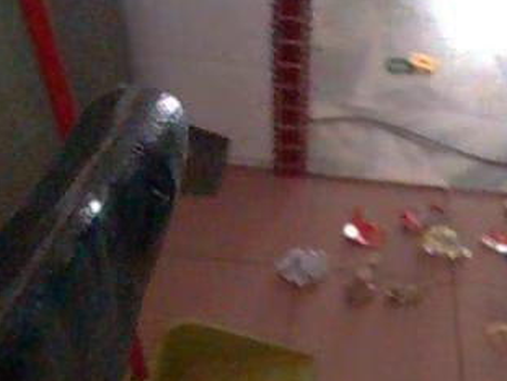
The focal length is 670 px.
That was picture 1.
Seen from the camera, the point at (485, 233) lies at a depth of 1.234 metres.
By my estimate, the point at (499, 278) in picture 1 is 1.145 metres from the camera.
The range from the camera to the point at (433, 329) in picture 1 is 1.070 metres.
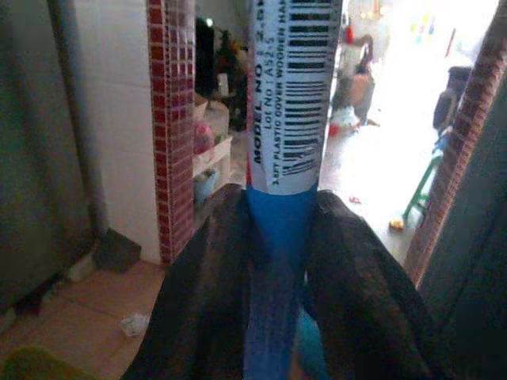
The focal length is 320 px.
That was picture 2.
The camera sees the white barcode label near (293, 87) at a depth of 0.067 metres.
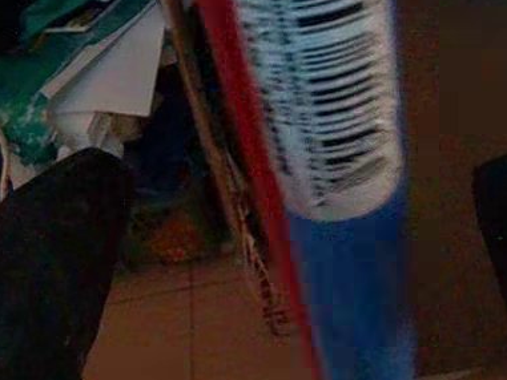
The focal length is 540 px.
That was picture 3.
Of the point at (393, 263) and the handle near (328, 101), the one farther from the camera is the point at (393, 263).
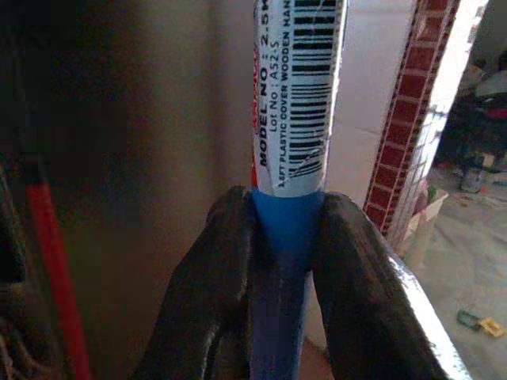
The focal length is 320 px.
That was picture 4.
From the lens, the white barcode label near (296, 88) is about 0.064 metres away.
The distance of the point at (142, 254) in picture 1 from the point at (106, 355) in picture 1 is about 0.014 metres.
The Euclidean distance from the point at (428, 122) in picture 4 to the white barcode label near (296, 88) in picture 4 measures 0.679 metres.
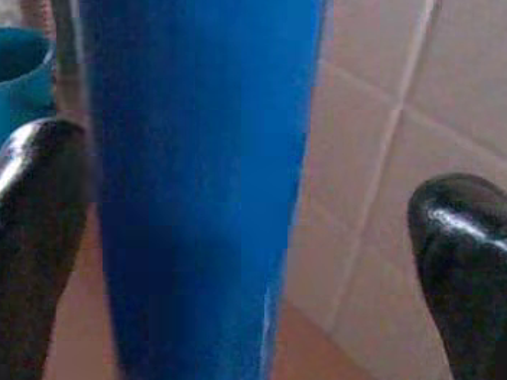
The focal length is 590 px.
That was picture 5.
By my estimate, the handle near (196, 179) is 0.070 metres from the camera.
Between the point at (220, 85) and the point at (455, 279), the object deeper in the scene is the point at (455, 279).
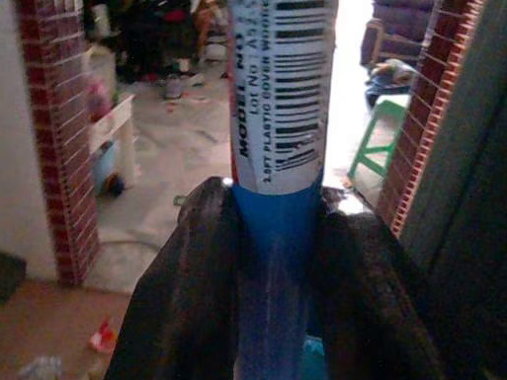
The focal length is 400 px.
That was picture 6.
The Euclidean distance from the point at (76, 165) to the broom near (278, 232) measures 1.041 metres.
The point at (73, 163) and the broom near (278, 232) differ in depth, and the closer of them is the broom near (278, 232).
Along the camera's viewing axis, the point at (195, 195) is 0.083 metres out.
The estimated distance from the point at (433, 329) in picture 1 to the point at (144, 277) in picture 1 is 1.047 metres.
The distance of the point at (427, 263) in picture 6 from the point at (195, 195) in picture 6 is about 1.096 metres.
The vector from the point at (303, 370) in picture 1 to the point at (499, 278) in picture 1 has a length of 0.397 metres.
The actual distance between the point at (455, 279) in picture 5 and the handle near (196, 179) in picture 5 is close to 0.044 metres.
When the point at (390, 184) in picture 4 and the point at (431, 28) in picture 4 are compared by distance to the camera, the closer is the point at (431, 28) in picture 4.
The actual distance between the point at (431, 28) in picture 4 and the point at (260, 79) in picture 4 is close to 0.634 metres.
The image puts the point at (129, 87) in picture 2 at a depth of 1.021 metres.
